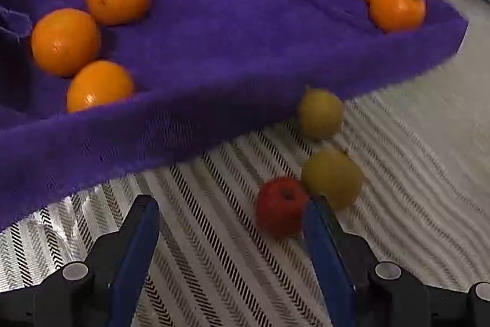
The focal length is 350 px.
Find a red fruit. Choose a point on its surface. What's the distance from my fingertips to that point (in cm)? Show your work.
Where the fingertips would meet: at (230, 205), depth ≈ 13.1 cm
Red fruit: at (281, 205), depth ≈ 13.1 cm
Forward = object depth - fingertip depth = 13.1 - 13.1 = 0.0 cm
Right of the fingertips ≈ 2.0 cm
Down from the fingertips ≈ 0.1 cm
Total distance = sqrt(forward^2 + right^2 + down^2) = sqrt(0.0^2 + 2.0^2 + 0.1^2) = 2.0 cm
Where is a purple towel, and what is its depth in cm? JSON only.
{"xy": [226, 37], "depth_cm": 22.0}
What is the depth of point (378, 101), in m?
0.20
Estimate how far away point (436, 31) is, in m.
0.20
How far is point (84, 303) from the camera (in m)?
0.07
